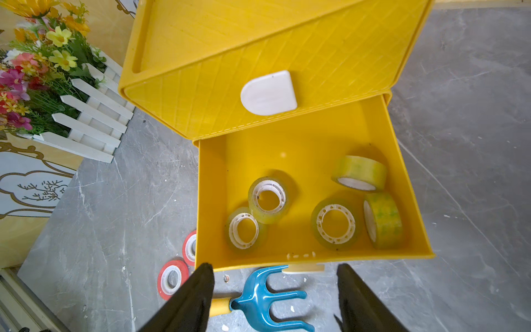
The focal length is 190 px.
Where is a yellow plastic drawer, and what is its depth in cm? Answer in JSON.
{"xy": [297, 147], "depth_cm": 23.3}
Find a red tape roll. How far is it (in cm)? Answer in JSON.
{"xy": [174, 265], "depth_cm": 30.7}
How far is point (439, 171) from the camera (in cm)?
25.4
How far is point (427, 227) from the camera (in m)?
0.239
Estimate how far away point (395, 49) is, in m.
0.113
